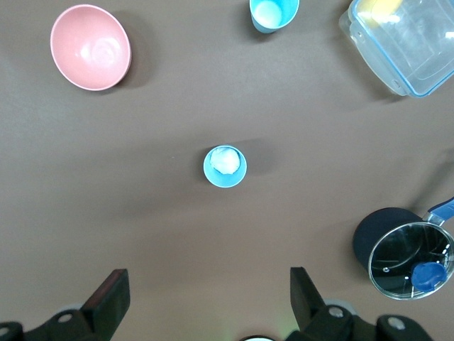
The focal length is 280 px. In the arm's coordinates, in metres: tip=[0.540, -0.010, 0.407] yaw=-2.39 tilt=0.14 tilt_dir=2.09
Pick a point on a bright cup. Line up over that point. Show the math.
Bright cup: pixel (221, 180)
Spot straight below the gripper: (227, 152)
Gap right in the picture ≈ -0.012 m
Gap up in the picture ≈ -0.053 m
Picture right, in the arm's axes = (cos(yaw), sin(yaw)) = (cos(-2.39), sin(-2.39)) = (-0.731, -0.683)
Picture up, in the arm's axes = (-sin(yaw), cos(yaw)) = (0.683, -0.731)
Move = gap right · picture right + gap up · picture up = -0.012 · (-0.731, -0.683) + (-0.053) · (0.683, -0.731) = (-0.027, 0.047) m
New position = tip + move = (0.540, -0.010) + (-0.027, 0.047) = (0.513, 0.037) m
Distance to move = √((-0.027)² + 0.047²) = 0.054 m
Lined up before moving (within 0.02 m)? 0.054 ≥ 0.02, so no
